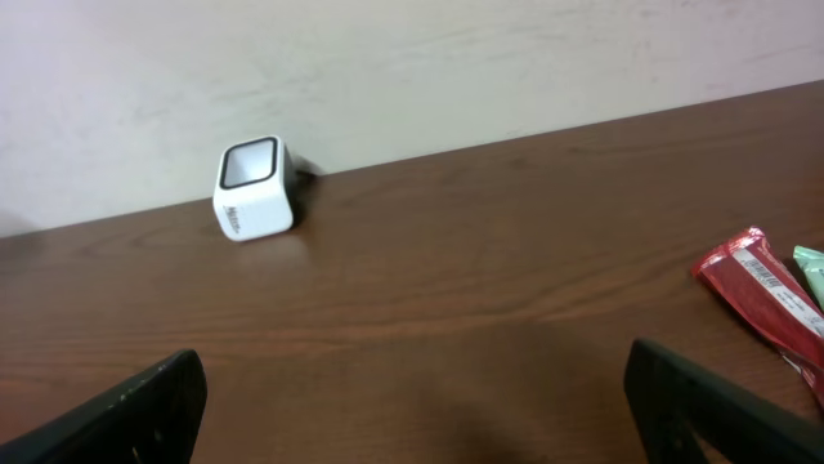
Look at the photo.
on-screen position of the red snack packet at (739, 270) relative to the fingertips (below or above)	Above
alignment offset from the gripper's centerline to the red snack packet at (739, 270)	Right 21.4 cm, down 6.4 cm
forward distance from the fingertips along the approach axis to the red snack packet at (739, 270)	16.3 cm
